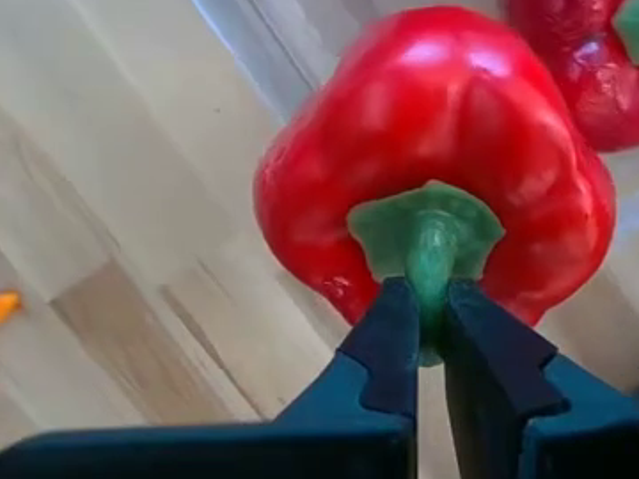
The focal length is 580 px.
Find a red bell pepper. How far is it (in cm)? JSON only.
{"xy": [430, 158], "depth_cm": 11.4}
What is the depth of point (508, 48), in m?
0.12
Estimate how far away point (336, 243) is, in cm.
12.4
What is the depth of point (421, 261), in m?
0.11
